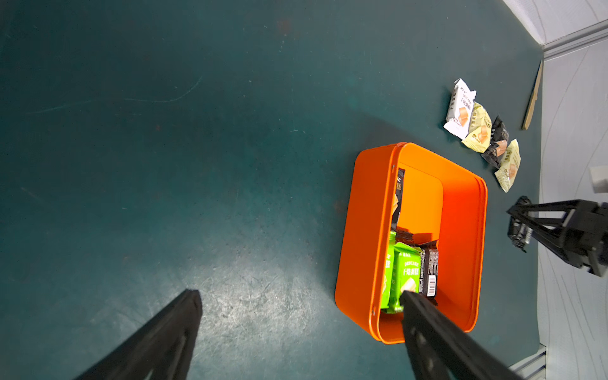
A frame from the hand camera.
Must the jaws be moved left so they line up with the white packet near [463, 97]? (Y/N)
N.

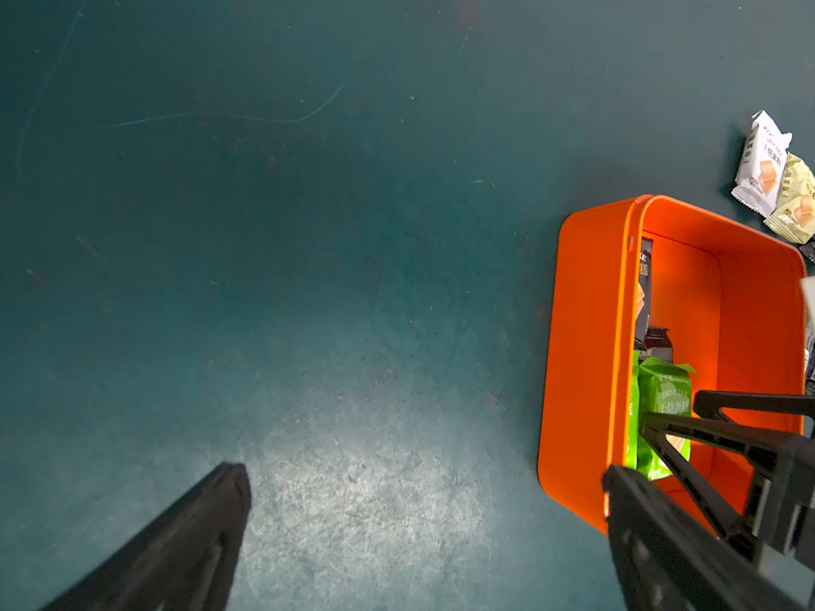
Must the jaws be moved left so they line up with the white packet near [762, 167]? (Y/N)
N.

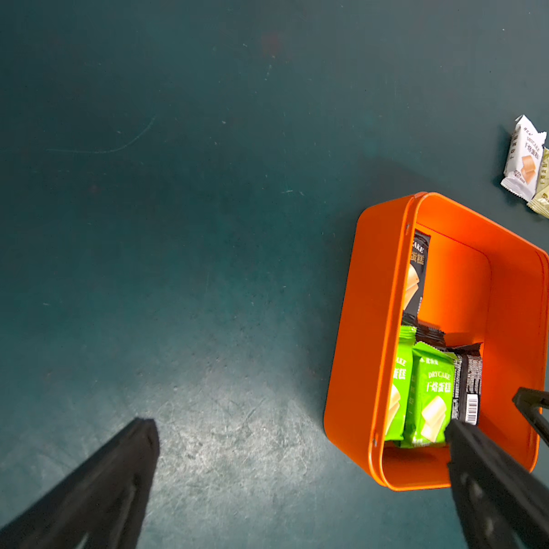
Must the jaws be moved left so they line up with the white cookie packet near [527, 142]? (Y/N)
N.

